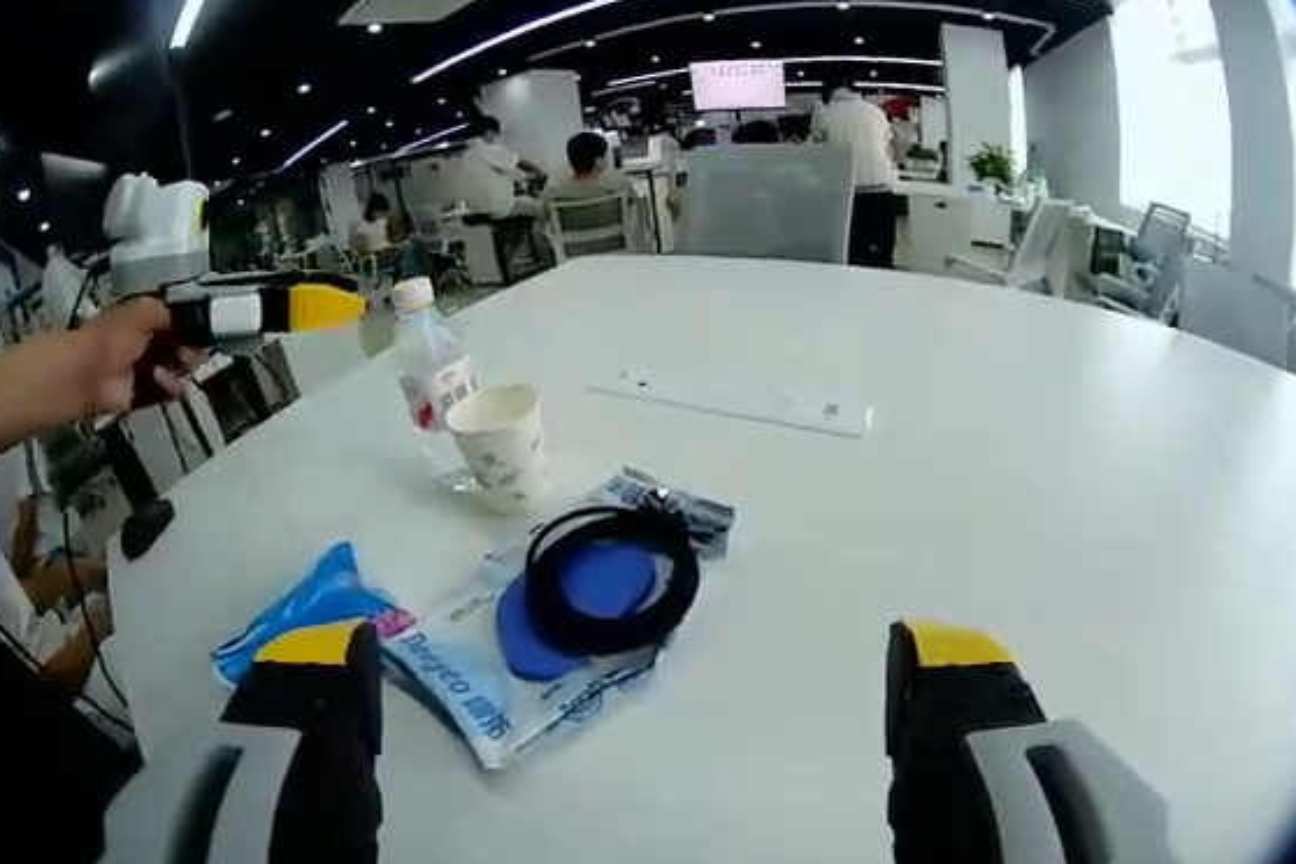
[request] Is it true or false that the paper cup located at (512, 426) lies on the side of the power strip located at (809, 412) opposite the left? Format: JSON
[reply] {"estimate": "false"}
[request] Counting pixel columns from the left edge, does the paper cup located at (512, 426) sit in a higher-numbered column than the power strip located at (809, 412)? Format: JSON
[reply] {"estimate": "no"}
